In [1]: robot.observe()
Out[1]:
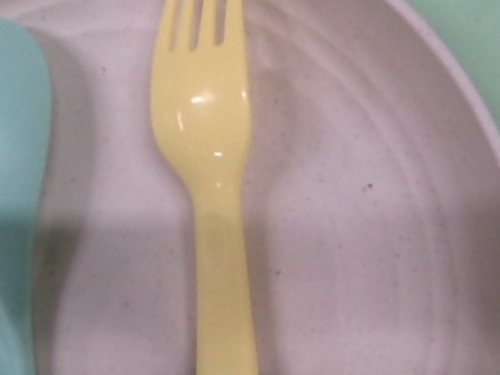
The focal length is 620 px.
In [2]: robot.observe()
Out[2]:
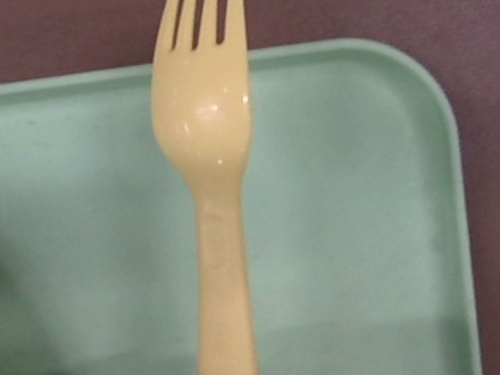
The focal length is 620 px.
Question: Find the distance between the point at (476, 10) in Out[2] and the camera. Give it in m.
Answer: Close to 0.199 m.

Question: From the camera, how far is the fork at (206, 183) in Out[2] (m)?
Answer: It's 0.147 m away.

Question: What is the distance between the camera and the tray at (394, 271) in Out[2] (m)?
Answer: Around 0.203 m.

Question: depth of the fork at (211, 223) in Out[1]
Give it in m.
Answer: 0.152 m from the camera.

